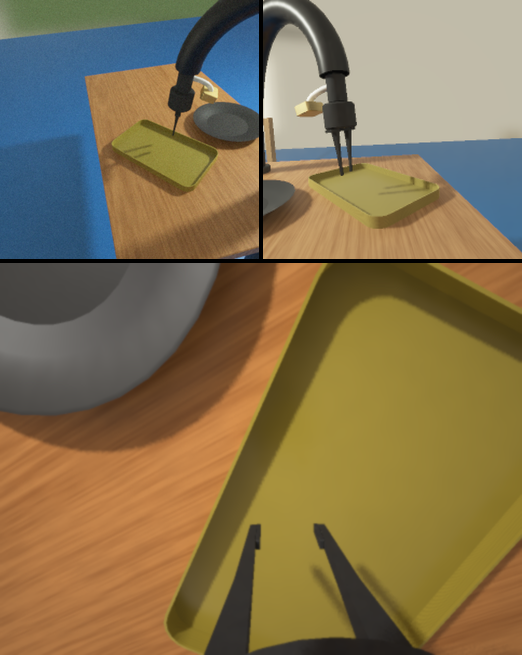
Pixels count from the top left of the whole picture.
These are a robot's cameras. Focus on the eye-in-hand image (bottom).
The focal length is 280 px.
the tray at column 371, row 459 depth: 18.5 cm
point column 495, row 323 observed depth: 15.6 cm
closer: point column 64, row 289 or point column 223, row 599: point column 64, row 289
distance camera to point column 451, row 329: 15.8 cm
Distance (the tray at column 371, row 459, point column 157, row 566): 18.5 cm
viewer distance to point column 157, row 566: 22.6 cm
point column 230, row 308 distance to camera: 16.3 cm
est. distance point column 244, row 461 to point column 64, row 289: 14.6 cm
